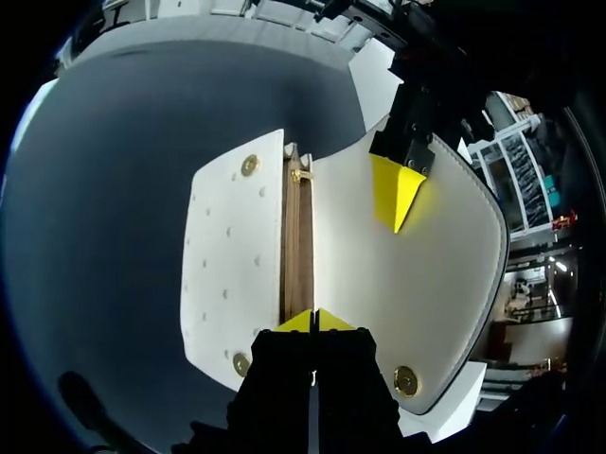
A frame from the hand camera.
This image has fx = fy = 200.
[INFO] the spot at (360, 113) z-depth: 41.9 centimetres.
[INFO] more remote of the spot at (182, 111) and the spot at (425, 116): The spot at (182, 111).
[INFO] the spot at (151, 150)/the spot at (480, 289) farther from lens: The spot at (151, 150).
